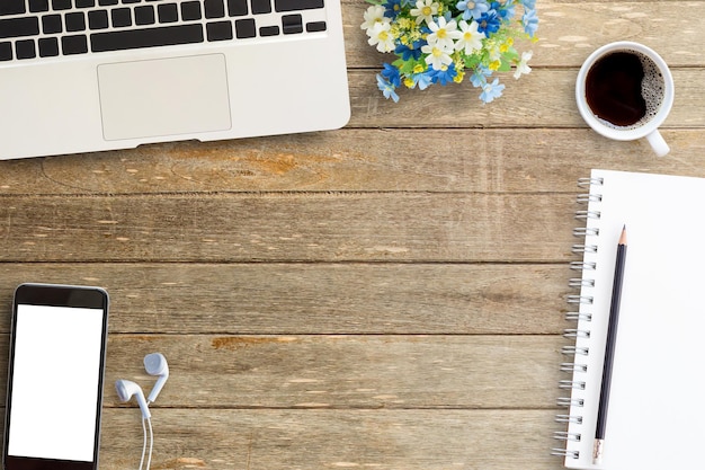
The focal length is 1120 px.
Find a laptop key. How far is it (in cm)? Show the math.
Pixel: (146, 37)
Edge pixels: (90, 43), (202, 33)
Size in the image = sqrt((202 - 90)^2 + (43 - 33)^2) = 112 px
Physical size ≈ 8.8 cm
Depth = focal length * physical size / size in the image = 1120 * 8.8 / 112 = 88.0 cm
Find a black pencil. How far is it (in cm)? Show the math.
Pixel: (608, 353)
Edge pixels: (597, 461), (624, 227)
Size in the image = sqrt((624 - 597)^2 + (461 - 227)^2) = 236 px
Physical size ≈ 18.8 cm
Depth = focal length * physical size / size in the image = 1120 * 18.8 / 236 = 89.2 cm
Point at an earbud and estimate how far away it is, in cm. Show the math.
Pixel: (157, 370)
Edge pixels: (152, 402), (157, 353)
Size in the image = sqrt((157 - 152)^2 + (402 - 353)^2) = 49 px
Physical size ≈ 4.0 cm
Depth = focal length * physical size / size in the image = 1120 * 4.0 / 49 = 91.4 cm
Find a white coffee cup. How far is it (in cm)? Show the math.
Pixel: (647, 121)
Edge pixels: (600, 47), (662, 156)
Size in the image = sqrt((662 - 600)^2 + (156 - 47)^2) = 125 px
Physical size ≈ 9.9 cm
Depth = focal length * physical size / size in the image = 1120 * 9.9 / 125 = 88.7 cm
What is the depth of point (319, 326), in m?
0.915
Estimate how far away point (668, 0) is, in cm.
90.7
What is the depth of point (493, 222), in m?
0.913
